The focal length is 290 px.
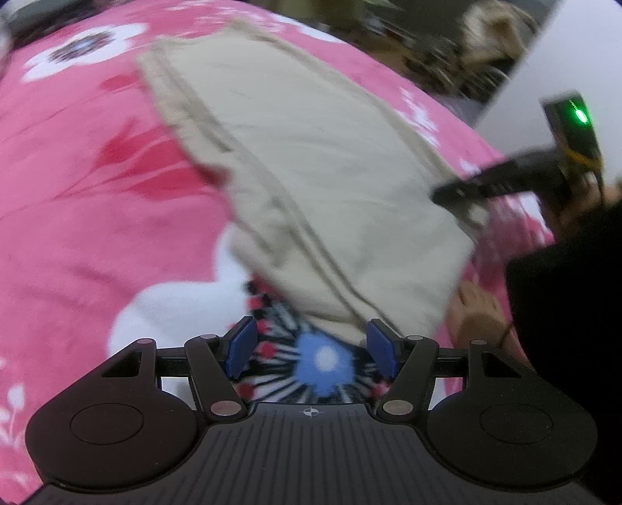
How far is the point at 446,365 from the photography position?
3.57 inches

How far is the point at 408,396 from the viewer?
66 millimetres

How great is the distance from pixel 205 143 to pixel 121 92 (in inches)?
6.54

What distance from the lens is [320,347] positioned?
175mm

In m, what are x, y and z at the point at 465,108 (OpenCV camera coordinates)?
(0.843, -0.816, 1.295)

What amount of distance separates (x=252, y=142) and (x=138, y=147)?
105 mm

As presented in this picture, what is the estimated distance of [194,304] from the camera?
0.542ft

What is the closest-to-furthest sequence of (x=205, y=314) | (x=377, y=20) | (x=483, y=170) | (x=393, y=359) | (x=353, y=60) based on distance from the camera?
(x=393, y=359)
(x=205, y=314)
(x=483, y=170)
(x=353, y=60)
(x=377, y=20)

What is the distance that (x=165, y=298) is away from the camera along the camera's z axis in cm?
16.2

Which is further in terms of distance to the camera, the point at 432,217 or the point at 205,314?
the point at 432,217

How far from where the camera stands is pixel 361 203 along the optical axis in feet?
0.78

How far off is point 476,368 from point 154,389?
0.09 metres

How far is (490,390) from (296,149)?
0.752ft

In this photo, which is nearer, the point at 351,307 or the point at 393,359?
the point at 393,359

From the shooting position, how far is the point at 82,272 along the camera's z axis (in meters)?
0.15

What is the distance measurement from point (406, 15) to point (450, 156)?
9.958ft

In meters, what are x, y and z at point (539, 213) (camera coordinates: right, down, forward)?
(0.358, -0.068, 0.352)

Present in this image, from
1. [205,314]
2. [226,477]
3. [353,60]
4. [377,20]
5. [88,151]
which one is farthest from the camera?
[377,20]

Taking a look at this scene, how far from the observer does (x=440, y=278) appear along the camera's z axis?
232 millimetres

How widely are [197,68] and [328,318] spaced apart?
0.981ft

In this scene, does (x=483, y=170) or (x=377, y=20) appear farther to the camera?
(x=377, y=20)

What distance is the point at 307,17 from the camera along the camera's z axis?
66.21 inches

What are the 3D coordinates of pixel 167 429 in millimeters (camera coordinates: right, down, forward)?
(-32, 38, 50)
